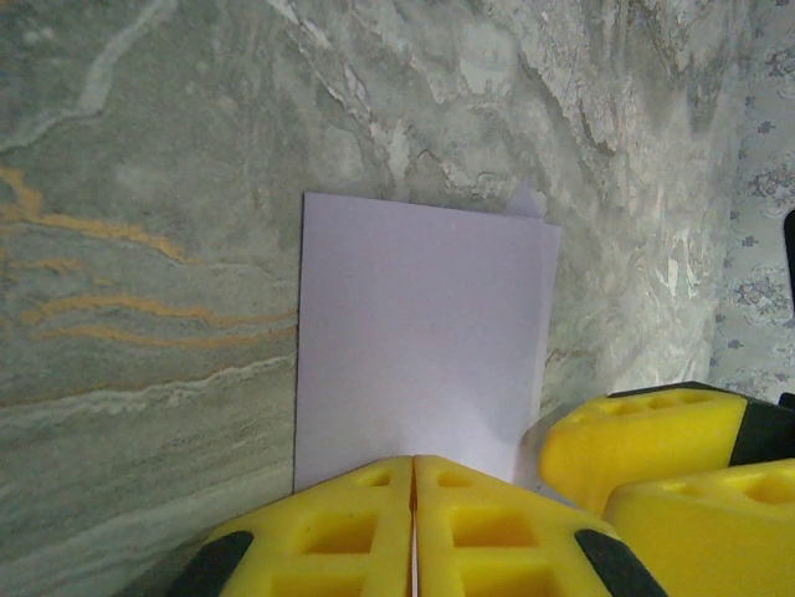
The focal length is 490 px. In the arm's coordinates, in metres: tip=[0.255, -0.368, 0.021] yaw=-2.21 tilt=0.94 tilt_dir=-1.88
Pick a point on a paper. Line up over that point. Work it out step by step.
Paper: pixel (426, 301)
Going straight down, the gripper lands at: (383, 471)
Error right in the picture: about 0.013 m
Error up in the picture: about 0.032 m
Picture right, in the arm's axes = (cos(yaw), sin(yaw)) = (cos(-2.21), sin(-2.21)) = (-0.597, -0.803)
Picture up, in the arm's axes = (-sin(yaw), cos(yaw)) = (0.803, -0.597)
Move = error right * picture right + error up * picture up = 0.013 * (-0.597, -0.803) + 0.032 * (0.803, -0.597) = (0.018, -0.030) m
Goal = tip + move = (0.255, -0.368) + (0.018, -0.030) = (0.273, -0.398) m
Distance to move = sqrt(0.018^2 + (-0.030)^2) = 0.035 m
Already lined up (within 0.02 m)? 0.035 >= 0.02, so no
